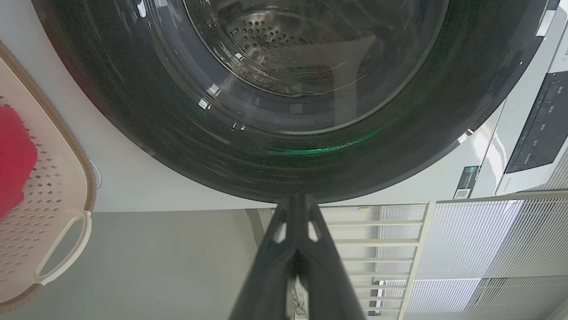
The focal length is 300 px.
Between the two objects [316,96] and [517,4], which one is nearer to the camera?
[517,4]

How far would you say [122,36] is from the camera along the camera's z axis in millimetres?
319

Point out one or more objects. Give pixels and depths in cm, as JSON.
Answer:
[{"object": "dark control panel", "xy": [553, 119], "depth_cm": 36.6}]

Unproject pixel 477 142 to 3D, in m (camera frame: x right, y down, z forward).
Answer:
(0.260, -0.024, 0.383)

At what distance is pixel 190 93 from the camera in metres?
0.375

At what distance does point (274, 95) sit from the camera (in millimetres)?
396

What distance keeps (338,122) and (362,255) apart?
158.3 centimetres

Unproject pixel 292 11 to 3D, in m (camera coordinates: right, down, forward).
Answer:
(0.010, -0.170, 0.345)

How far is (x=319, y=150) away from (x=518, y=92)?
0.827ft

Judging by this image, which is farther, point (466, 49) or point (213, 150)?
point (213, 150)

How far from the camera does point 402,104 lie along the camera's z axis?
0.354 metres

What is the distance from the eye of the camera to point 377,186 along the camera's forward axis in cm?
37.6

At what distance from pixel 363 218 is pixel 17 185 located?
5.040 feet

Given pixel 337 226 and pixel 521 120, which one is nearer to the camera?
pixel 521 120

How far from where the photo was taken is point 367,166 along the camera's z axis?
1.240ft

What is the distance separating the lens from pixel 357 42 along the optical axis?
13.63 inches

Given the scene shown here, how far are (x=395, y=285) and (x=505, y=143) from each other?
1.729 metres

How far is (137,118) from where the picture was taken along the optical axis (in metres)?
0.360
